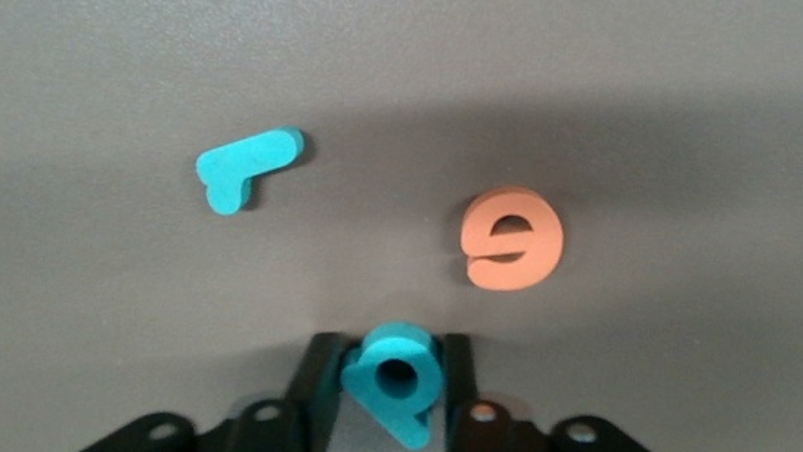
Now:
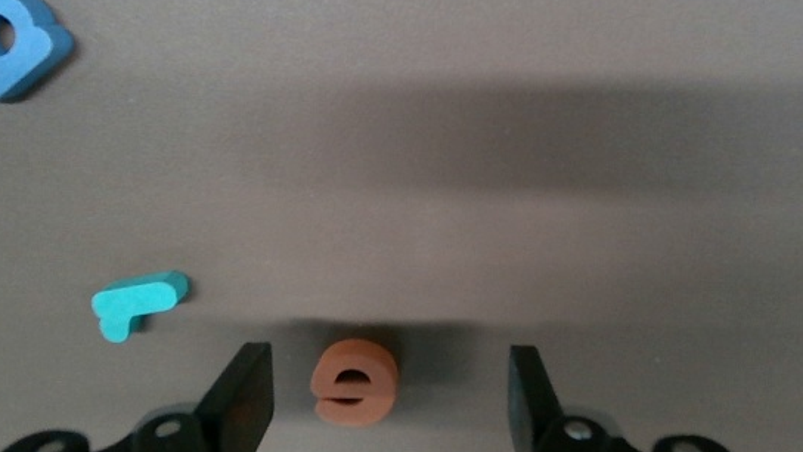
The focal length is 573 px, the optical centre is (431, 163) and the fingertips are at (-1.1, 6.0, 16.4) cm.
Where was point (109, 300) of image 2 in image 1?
[218, 160]
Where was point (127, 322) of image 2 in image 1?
[239, 187]
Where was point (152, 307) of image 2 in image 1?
[268, 164]
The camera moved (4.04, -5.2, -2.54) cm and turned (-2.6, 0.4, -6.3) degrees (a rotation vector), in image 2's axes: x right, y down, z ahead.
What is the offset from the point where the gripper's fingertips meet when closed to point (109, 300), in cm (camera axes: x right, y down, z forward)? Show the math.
In image 1: (218, 160)
Lens distortion: small
Corrected for the turn = (218, 160) rotated by (2.6, -0.4, 6.3) degrees = (216, 110)
Parallax in y = 110 - 300 = -190 px
Pixels from centre = 110 - 163 = -53 px
Depth = (focal length * move down - pixels from centre * move ahead) / parallax = (573 * (-5.2) - (-53) * (-2.54)) / (-190) = (-2979.6 - 134.62) / (-190) = -3114.22 / (-190) = 16.4 cm
Right of the camera = (x - centre x) * depth / focal length = (109 - 431) * 16.4 / 573 = -9.2 cm
Down from the camera = (y - centre y) * depth / focal length = (300 - 163) * 16.4 / 573 = 3.9 cm
From the fingertips = (right, down, depth) - fingertips = (-9.2, 3.9, 16.4) - (-1.1, 6.0, 16.4) = (-8.1, -2.1, 0.0) cm
If I closed now, would that point be between the fingertips? no
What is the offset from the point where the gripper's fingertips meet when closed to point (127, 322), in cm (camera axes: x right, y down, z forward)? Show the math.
In image 1: (239, 187)
Lens distortion: small
Corrected for the turn = (239, 187) rotated by (2.6, -0.4, 6.3) degrees = (235, 140)
Parallax in y = 140 - 322 = -182 px
Pixels from centre = 140 - 163 = -23 px
Depth = (focal length * move down - pixels from centre * move ahead) / parallax = (573 * (-5.2) - (-23) * (-2.54)) / (-182) = (-2979.6 - 58.42) / (-182) = -3038.02 / (-182) = 16.7 cm
Right of the camera: about -9.0 cm
Down from the camera: about 4.7 cm
From the fingertips = (right, down, depth) - fingertips = (-9.0, 4.7, 16.7) - (-1.1, 6.0, 16.4) = (-7.9, -1.3, 0.3) cm
If I closed now, would that point be between the fingertips? no
